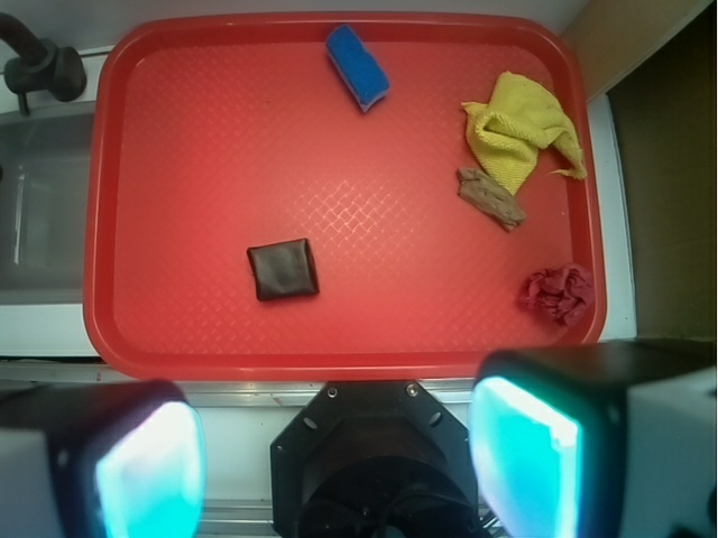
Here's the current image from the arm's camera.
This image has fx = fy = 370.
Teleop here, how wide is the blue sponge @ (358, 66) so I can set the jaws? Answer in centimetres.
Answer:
3 centimetres
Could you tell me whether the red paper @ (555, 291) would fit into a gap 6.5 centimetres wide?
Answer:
yep
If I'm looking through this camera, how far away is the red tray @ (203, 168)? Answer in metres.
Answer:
0.30 metres
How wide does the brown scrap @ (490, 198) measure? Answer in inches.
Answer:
1 inch
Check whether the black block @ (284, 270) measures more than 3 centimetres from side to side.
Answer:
yep
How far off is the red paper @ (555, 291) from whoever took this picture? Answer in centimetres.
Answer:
27 centimetres
